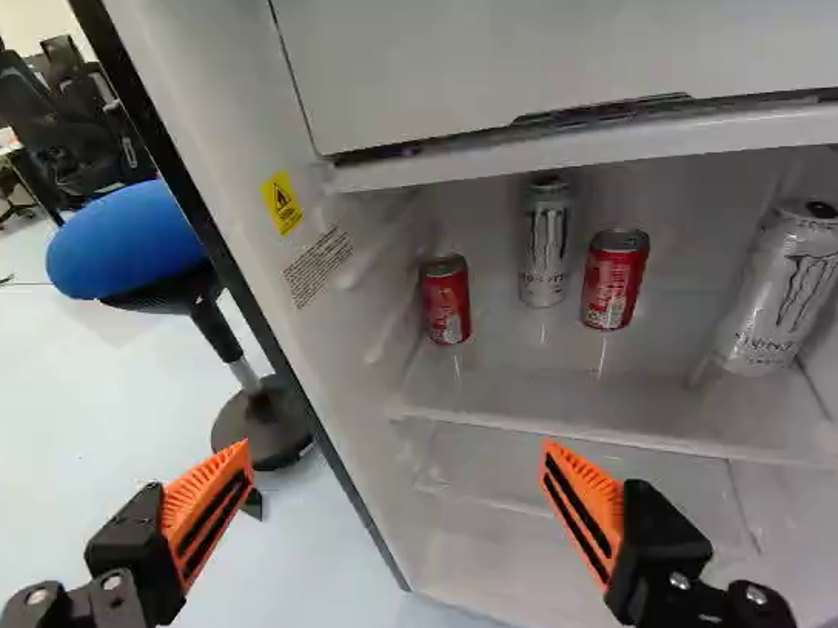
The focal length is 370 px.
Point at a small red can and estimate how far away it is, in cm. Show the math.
Location: (447, 302)
Edges: (441, 258), (449, 345)
Span in the image = sqrt((449 - 441)^2 + (345 - 258)^2) = 87 px
Real span: about 10.8 cm
Depth = focal length * real span / span in the image = 370 * 10.8 / 87 = 45.9 cm
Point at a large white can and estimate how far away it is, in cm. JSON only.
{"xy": [792, 287], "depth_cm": 28.4}
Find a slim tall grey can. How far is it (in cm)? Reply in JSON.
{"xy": [546, 240], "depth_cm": 42.9}
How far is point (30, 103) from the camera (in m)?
1.391
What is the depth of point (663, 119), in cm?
18.9
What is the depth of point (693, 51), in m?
0.159
